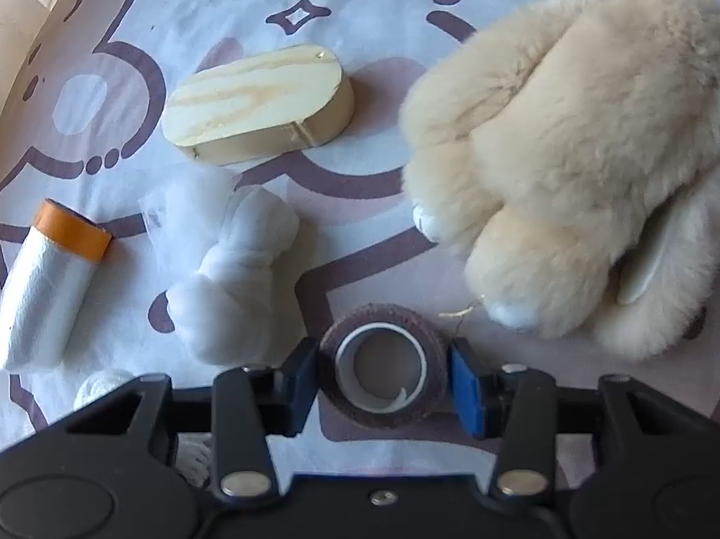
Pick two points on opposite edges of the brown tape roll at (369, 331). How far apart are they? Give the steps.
Real size ~ 3.6 cm
Opposite edges: (382, 304), (382, 429)
Size in pixels = 429 - 304 = 125 px
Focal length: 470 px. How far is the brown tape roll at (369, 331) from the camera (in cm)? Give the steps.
Depth = focal length * real size / size in pixels = 470 * 3.6 / 125 = 13.5 cm
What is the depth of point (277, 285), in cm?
19.3
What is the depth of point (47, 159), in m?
0.258
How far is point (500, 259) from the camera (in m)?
0.145
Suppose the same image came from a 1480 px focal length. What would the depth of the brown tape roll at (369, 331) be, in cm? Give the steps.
Depth = focal length * real size / size in pixels = 1480 * 3.6 / 125 = 42.6 cm
